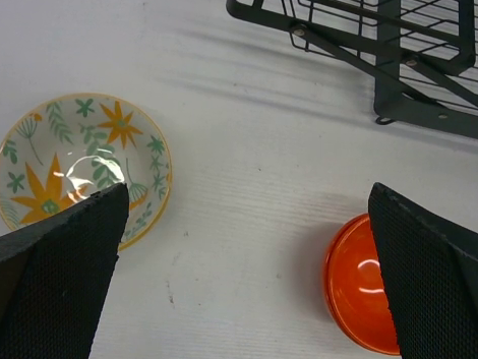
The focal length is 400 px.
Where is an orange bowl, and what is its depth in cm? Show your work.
Position in the image: (353, 284)
Opposite edges: (340, 229), (368, 347)
Span in pixels = sqrt((368 - 340)^2 + (347 - 229)^2) = 121 px
Actual span: about 9.3 cm
Distance = focal length * actual span / span in pixels = 400 * 9.3 / 121 = 30.7 cm
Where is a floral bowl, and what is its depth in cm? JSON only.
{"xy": [81, 143], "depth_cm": 32.7}
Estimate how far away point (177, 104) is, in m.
0.382
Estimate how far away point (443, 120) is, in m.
0.396
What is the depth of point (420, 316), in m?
0.100
